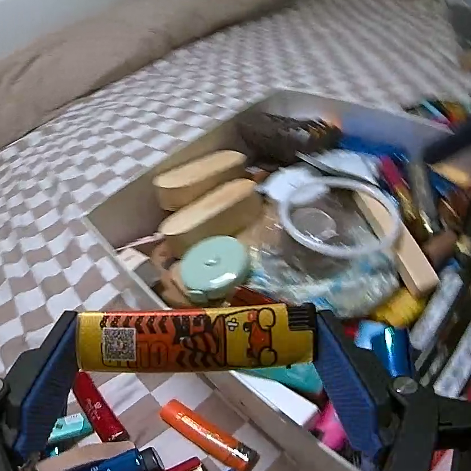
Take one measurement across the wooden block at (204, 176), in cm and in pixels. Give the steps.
Actual size ≈ 8.9 cm
Edges: (157, 196), (245, 160)
Apparent size = √((245 − 157)² + (196 − 160)²) = 95 px
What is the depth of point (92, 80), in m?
0.91
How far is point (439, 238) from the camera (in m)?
0.19
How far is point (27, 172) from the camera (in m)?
0.66
